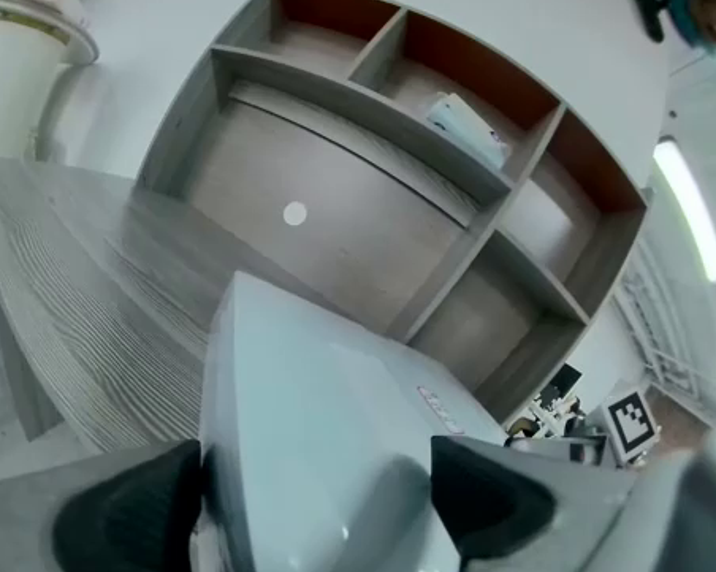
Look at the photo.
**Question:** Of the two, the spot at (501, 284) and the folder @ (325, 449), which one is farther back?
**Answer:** the spot at (501, 284)

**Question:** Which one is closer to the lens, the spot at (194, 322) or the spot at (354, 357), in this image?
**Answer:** the spot at (354, 357)

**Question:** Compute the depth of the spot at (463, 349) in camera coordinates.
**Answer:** about 49.2cm

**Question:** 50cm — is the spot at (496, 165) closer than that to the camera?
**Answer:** yes

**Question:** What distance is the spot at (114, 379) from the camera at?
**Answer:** about 8.3cm

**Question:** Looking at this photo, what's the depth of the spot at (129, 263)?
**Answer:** about 17.3cm

